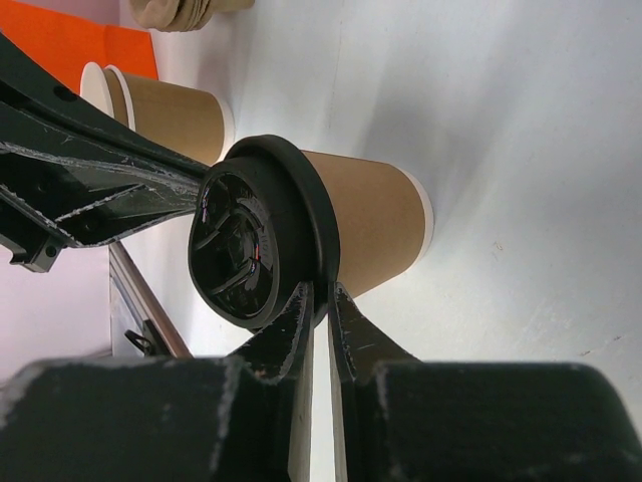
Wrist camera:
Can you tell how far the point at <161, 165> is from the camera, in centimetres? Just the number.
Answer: 18.3
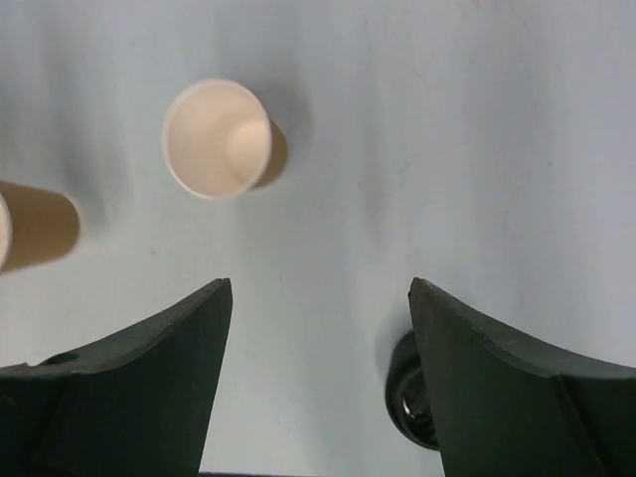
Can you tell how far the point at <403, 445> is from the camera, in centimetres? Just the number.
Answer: 37.4
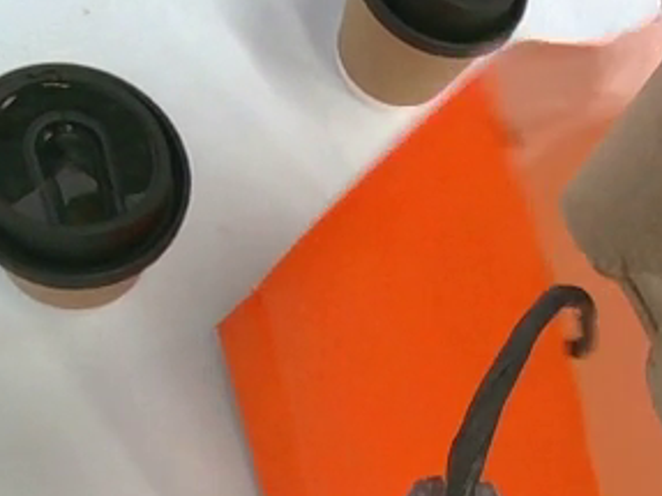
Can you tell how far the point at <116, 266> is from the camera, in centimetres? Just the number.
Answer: 35.9
